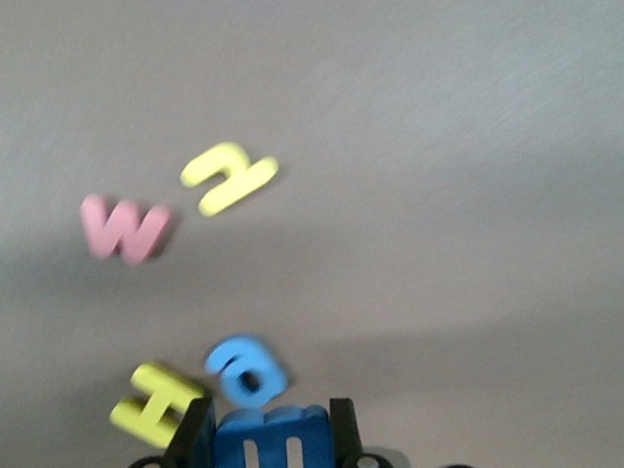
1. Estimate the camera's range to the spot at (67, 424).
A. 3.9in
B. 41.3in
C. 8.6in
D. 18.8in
C
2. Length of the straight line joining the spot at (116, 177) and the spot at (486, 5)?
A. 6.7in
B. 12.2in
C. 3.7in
A
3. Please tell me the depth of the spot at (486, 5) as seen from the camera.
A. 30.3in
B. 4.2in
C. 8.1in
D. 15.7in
C
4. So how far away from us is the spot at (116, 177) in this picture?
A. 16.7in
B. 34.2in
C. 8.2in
C
